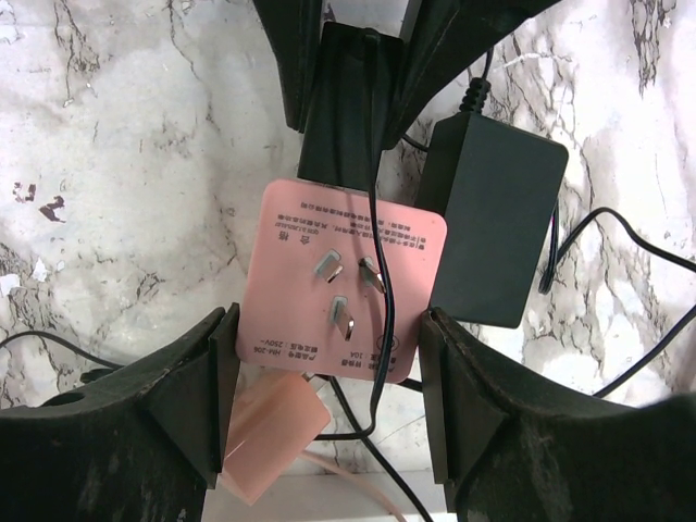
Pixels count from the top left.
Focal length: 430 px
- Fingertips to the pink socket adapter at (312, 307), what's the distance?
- 16 mm away.
